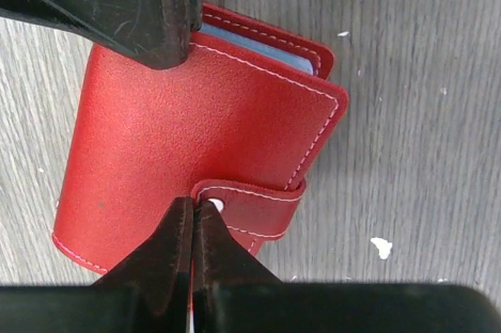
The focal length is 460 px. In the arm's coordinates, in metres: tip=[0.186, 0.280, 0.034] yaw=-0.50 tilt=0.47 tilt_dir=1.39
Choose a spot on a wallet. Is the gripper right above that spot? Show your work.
Wallet: at (210, 128)
Spot straight below the gripper: (203, 172)
Error right in the image ≈ 0.006 m
Error up in the image ≈ 0.027 m
Image right, in the arm's axes = (cos(yaw), sin(yaw)) = (cos(-0.50), sin(-0.50)) = (0.878, -0.479)
Image up, in the arm's axes = (-sin(yaw), cos(yaw)) = (0.479, 0.878)
Move = error right · image right + error up · image up = 0.006 · (0.878, -0.479) + 0.027 · (0.479, 0.878) = (0.018, 0.021) m
Target = tip + move = (0.186, 0.280) + (0.018, 0.021) = (0.204, 0.301) m
Distance to move = √(0.018² + 0.021²) = 0.028 m
Lined up (within 0.02 m)? 0.028 ≥ 0.02, so no
